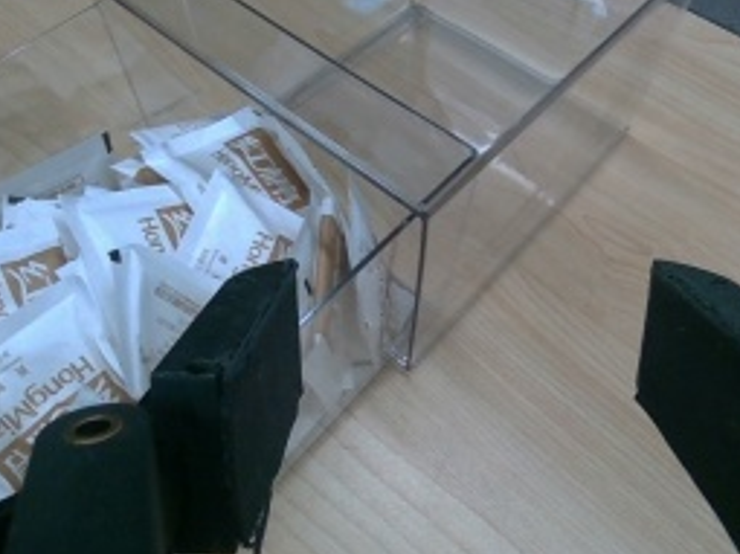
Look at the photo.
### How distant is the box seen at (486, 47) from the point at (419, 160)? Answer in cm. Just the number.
20

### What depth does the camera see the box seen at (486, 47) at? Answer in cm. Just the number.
36

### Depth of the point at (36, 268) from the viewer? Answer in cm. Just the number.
22

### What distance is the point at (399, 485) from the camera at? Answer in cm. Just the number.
24

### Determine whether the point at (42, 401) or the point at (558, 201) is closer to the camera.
point at (42, 401)

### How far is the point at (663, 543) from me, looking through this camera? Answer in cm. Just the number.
23

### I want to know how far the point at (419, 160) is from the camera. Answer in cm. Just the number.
20

